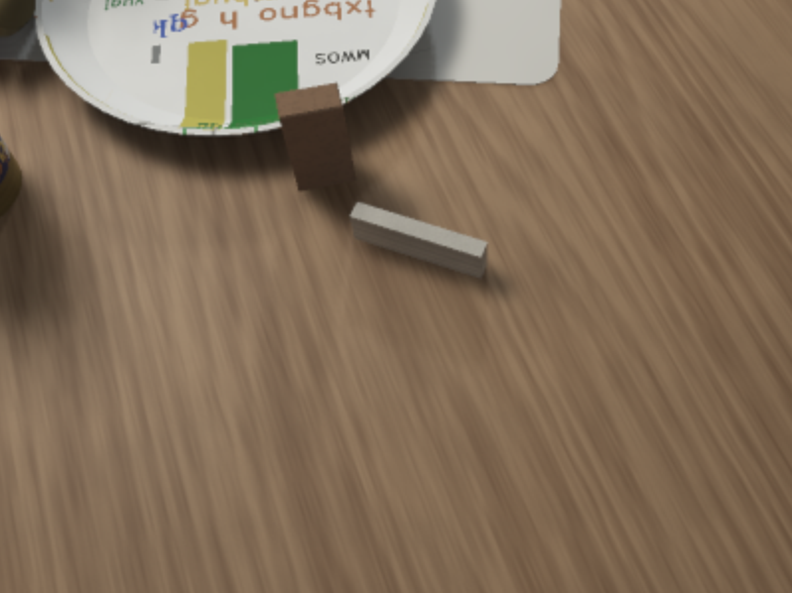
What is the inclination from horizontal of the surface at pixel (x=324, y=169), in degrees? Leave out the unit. 90
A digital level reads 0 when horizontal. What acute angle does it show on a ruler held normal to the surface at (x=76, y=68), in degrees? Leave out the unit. 51
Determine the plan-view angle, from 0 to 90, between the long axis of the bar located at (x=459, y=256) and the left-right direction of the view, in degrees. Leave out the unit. 23
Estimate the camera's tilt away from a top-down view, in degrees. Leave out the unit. 30
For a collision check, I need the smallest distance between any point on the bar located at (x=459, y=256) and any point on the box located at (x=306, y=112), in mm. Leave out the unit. 24
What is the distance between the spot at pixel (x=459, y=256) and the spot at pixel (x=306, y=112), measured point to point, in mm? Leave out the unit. 88
